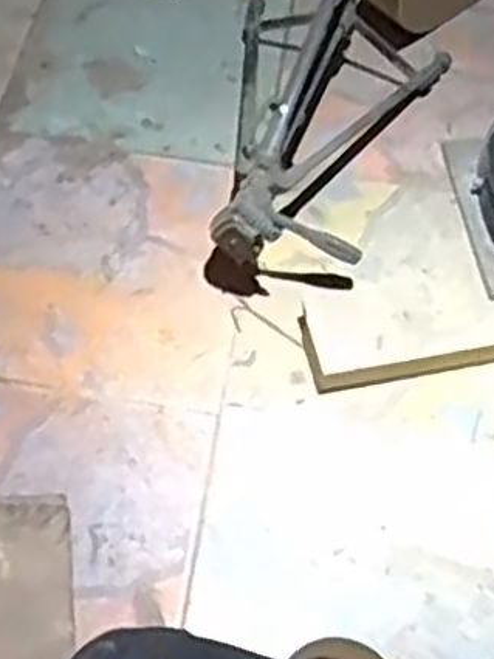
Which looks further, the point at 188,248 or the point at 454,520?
the point at 188,248

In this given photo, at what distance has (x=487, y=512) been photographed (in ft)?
3.817

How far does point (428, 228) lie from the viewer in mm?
1343

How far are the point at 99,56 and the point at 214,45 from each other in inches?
6.90

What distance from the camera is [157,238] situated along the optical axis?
51.81 inches

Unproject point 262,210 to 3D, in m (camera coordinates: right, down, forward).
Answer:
(0.019, -0.149, 1.211)

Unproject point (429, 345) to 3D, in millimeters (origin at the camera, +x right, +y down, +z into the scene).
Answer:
(237, 20, 1272)

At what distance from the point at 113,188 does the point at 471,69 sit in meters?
0.594

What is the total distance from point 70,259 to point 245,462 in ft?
1.194

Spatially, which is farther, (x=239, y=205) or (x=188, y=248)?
(x=188, y=248)

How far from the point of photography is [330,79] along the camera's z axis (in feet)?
4.742

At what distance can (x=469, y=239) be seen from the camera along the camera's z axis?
4.376 feet

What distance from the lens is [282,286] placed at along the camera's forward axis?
51.15 inches

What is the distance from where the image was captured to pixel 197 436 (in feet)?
3.902

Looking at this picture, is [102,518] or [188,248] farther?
[188,248]

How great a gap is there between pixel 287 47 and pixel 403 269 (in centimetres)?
41.9

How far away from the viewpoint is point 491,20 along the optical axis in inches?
64.03

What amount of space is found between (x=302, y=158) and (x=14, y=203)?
16.41 inches

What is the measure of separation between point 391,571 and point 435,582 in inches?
2.00

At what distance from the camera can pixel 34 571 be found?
1.133 m

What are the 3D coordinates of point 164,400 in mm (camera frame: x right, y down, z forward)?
(-102, 88, 1208)
